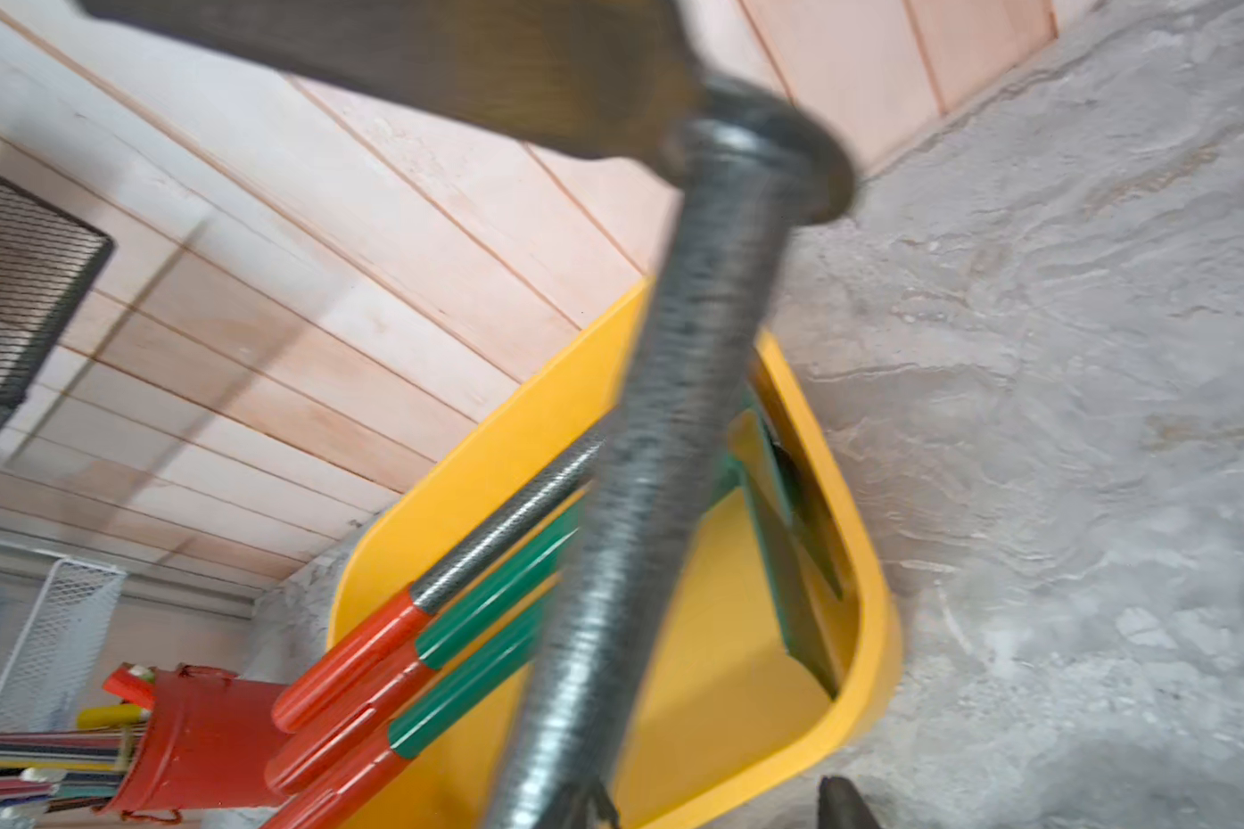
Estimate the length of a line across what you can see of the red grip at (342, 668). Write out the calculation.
True size ≈ 10.9 cm
Endpoints: (276, 725), (416, 606)
Size in pixels = √((416 − 276)² + (725 − 606)²) = 184 px
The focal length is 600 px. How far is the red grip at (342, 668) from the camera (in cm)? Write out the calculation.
Depth = focal length × true size / size in pixels = 600 × 10.9 / 184 = 35.5 cm
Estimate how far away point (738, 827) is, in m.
0.27
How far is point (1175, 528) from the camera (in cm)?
21.7
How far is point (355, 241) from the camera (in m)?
0.41
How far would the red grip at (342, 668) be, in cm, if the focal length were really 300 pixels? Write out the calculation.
Depth = focal length × true size / size in pixels = 300 × 10.9 / 184 = 17.8 cm
